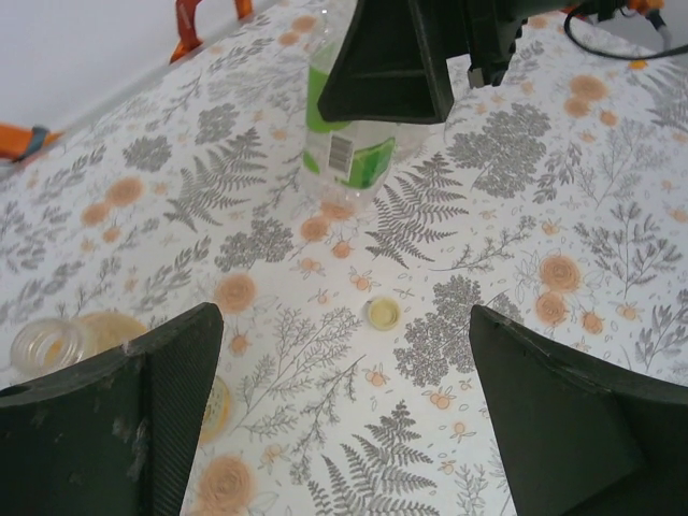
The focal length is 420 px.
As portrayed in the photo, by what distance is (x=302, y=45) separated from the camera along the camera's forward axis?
59.9cm

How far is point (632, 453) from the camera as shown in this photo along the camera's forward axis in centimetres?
6.8

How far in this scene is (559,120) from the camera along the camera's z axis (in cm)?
51.5

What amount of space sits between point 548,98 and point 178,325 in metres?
0.563

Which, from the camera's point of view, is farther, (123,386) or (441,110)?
(441,110)

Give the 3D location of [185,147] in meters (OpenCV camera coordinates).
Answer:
(-0.190, -0.137, 0.517)

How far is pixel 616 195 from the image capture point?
1.515 ft

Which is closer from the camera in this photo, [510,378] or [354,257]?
[510,378]

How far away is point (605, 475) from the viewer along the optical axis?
7.6 centimetres

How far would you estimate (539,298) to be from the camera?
0.409 metres

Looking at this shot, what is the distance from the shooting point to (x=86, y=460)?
0.075 m

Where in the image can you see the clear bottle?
[346, 151]

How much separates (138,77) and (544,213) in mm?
567

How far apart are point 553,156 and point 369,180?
1.053 ft

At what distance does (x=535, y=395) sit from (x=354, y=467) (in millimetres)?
285

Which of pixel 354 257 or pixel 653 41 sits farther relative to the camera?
pixel 653 41

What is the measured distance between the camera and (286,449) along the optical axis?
355 millimetres

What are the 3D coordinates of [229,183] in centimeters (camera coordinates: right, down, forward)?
(-12.8, -8.8, 48.9)

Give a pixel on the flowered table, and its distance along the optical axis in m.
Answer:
(602,194), 0.463 m
